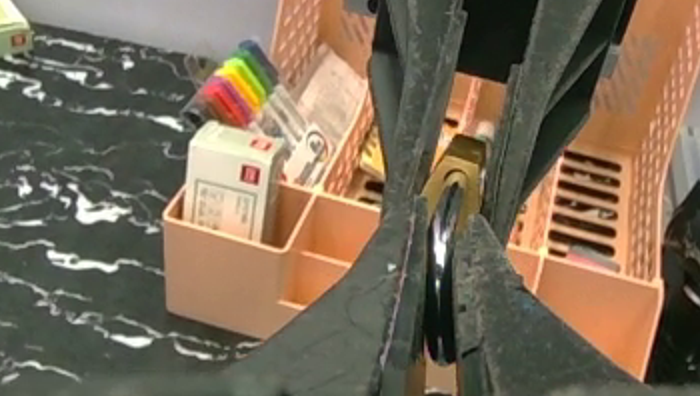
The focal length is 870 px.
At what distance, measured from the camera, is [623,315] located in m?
0.583

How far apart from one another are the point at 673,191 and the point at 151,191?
1.530 ft

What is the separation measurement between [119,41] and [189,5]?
7.7 centimetres

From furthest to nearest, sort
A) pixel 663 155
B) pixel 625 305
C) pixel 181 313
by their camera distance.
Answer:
1. pixel 663 155
2. pixel 181 313
3. pixel 625 305

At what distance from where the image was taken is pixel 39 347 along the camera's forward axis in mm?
597

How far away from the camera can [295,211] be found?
601 millimetres

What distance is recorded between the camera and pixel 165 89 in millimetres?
824

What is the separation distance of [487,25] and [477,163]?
59 millimetres

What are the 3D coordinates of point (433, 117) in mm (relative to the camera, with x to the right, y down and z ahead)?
(18, -17, 183)

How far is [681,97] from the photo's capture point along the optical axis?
645mm

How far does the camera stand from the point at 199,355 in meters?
0.604

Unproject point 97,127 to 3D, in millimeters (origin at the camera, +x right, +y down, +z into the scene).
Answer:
(-215, -63, 773)

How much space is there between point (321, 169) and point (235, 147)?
12.8cm

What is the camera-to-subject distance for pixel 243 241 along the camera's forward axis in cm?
56.6

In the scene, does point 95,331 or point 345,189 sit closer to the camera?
point 95,331

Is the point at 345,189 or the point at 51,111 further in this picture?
the point at 51,111

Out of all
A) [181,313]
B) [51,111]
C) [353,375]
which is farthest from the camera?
[51,111]

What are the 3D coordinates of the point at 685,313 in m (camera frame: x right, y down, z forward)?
(0.242, 0.083, 0.610)

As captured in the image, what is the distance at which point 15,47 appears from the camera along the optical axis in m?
0.837

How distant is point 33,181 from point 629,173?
1.687 feet

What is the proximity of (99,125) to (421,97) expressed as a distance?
2.094ft

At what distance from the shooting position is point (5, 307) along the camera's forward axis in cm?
61.9

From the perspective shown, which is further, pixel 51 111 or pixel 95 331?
pixel 51 111
